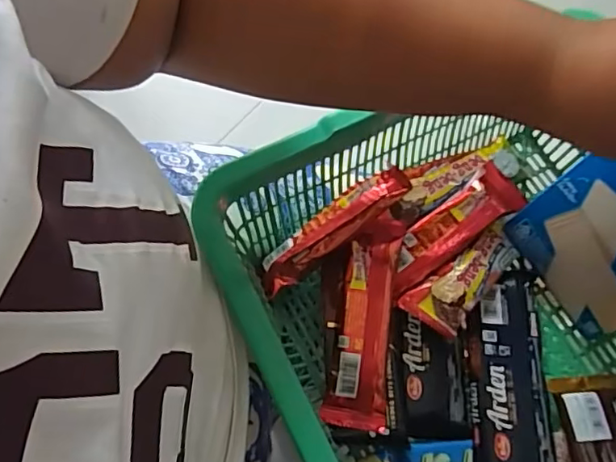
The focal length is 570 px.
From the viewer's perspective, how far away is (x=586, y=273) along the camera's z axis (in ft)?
1.38

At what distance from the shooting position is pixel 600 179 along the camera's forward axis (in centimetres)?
38.0

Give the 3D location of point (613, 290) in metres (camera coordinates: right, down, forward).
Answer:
(0.211, 0.041, 0.405)

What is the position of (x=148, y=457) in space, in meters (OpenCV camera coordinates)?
(-0.058, 0.082, 0.205)

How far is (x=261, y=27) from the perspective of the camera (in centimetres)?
28.3

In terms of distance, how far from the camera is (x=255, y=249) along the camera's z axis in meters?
0.46

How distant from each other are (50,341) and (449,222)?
0.35 m

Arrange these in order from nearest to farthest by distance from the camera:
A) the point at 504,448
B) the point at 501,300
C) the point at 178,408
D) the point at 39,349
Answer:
the point at 39,349 → the point at 178,408 → the point at 504,448 → the point at 501,300

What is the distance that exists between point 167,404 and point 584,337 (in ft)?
1.20

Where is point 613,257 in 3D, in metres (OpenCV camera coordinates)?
(0.205, 0.018, 0.393)

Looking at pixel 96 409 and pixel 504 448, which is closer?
pixel 96 409

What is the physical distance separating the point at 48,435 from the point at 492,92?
0.24 m

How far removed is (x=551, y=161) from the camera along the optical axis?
52.1 cm

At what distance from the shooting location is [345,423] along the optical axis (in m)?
0.41

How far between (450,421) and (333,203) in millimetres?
186

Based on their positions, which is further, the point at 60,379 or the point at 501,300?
the point at 501,300

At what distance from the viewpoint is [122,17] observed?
10.17 inches

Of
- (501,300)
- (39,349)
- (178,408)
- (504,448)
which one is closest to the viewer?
(39,349)

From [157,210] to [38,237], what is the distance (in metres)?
0.07

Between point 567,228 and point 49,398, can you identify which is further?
point 567,228

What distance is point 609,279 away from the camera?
405 mm

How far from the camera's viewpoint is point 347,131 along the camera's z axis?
1.306 feet

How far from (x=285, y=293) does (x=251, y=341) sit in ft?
0.39
